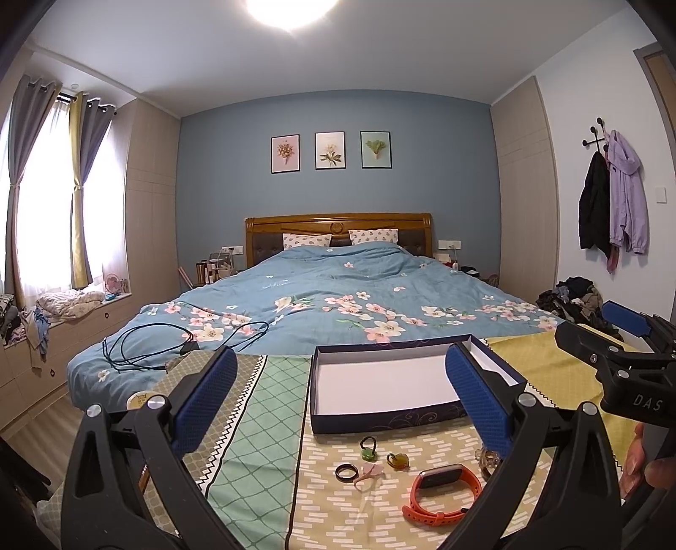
The z-distance from the camera to the point at (127, 257) is 1.8 metres.
Relative to the point at (225, 340), the point at (220, 301) is further back by 0.4 metres.
The point at (301, 483) appears at a camera distance of 0.2 metres.
